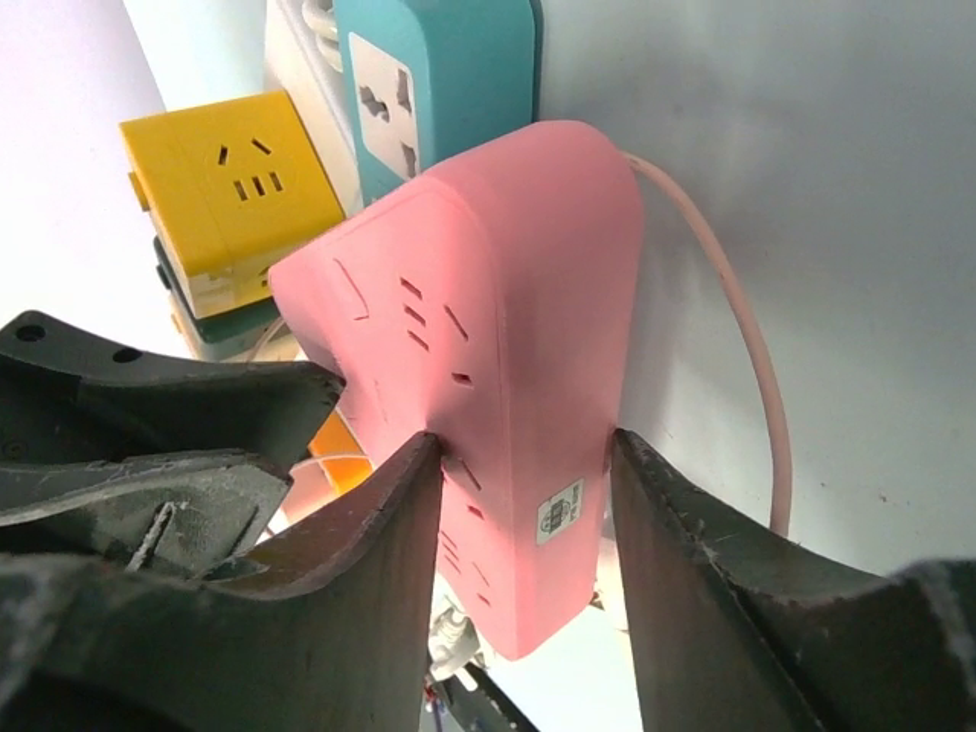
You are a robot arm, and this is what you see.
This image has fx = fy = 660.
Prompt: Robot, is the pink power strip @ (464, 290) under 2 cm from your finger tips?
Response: No

